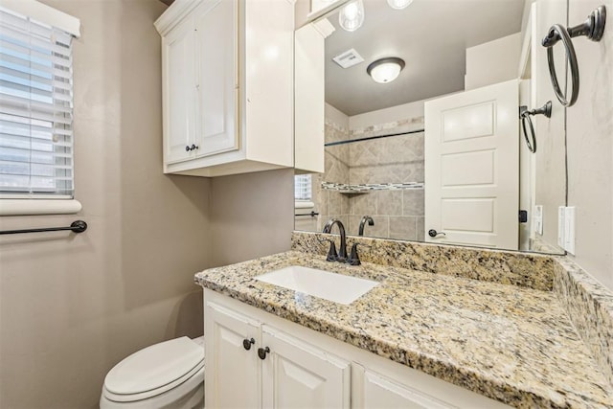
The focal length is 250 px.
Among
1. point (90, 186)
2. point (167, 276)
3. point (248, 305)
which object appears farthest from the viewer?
point (167, 276)

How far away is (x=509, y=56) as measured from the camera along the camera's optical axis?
3.11 feet

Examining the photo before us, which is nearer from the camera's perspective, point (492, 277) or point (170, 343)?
point (492, 277)

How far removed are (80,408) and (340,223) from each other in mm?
1590

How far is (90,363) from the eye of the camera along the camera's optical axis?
1.28 metres

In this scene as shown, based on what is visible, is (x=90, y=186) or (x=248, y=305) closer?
(x=248, y=305)

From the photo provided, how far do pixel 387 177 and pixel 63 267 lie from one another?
1.62 metres

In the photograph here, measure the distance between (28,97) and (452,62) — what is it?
6.19ft

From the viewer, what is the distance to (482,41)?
3.28 ft

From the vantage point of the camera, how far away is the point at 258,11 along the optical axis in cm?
114

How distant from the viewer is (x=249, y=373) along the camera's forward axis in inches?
30.3

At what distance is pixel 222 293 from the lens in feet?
2.80

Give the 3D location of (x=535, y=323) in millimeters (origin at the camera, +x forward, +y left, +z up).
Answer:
(564, -520, -269)

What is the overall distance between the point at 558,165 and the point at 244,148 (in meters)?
1.08

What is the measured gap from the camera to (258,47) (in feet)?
3.77

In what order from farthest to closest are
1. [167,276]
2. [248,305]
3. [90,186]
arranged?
1. [167,276]
2. [90,186]
3. [248,305]

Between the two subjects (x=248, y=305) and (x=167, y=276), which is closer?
(x=248, y=305)

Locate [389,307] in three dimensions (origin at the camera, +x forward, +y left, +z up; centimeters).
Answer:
(65, -22, -27)

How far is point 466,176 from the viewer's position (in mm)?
989

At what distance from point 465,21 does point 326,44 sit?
66 cm

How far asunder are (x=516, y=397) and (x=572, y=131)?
0.65 metres

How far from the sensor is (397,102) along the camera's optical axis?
116cm

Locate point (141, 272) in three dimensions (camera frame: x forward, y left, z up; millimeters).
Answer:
(1480, 982, -404)
